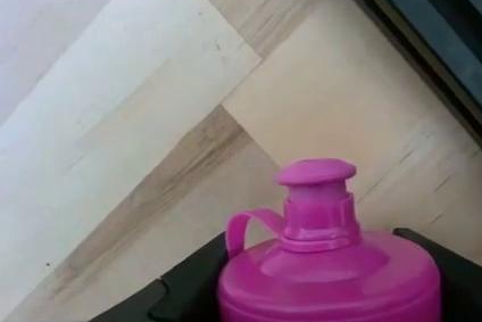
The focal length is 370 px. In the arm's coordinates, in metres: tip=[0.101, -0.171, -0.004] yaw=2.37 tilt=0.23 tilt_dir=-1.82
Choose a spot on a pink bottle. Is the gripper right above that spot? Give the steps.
Pink bottle: pixel (327, 304)
Going straight down, the gripper lands at: (324, 252)
Offset right in the picture ≈ 0.001 m
Offset up in the picture ≈ 0.006 m (measured in the arm's xy plane; from this camera angle, the point appears below the landing spot)
Picture right, in the arm's axes = (cos(yaw), sin(yaw)) = (cos(2.37), sin(2.37)) = (-0.717, 0.697)
Picture up, in the arm's axes = (-sin(yaw), cos(yaw)) = (-0.697, -0.717)
Move = offset right × picture right + offset up × picture up = 0.001 × (-0.717, 0.697) + 0.006 × (-0.697, -0.717) = (-0.005, -0.004) m
Goal = tip + move = (0.101, -0.171) + (-0.005, -0.004) = (0.096, -0.175) m
Distance to move = √((-0.005)² + (-0.004)²) = 0.006 m
Lined up (within 0.02 m)? 0.006 < 0.02, so yes
